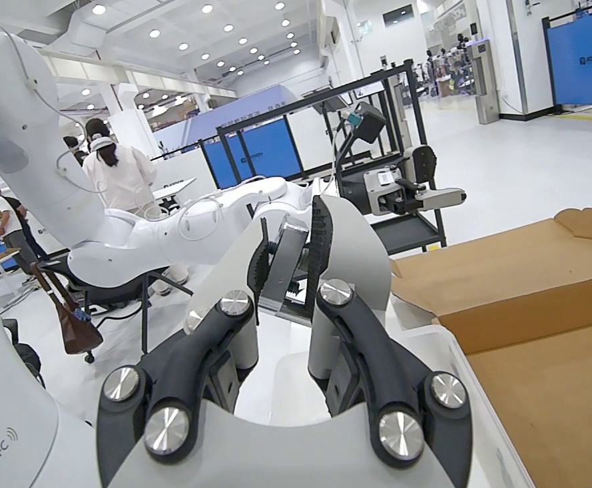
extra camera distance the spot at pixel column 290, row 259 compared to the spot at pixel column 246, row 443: 0.068 m.
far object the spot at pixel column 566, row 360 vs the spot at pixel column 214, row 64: The spot at pixel column 214, row 64.
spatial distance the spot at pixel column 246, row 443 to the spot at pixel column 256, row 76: 6.395 m.
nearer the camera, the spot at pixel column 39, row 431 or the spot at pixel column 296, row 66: The spot at pixel column 39, row 431.
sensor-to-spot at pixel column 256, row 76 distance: 5.636 m.
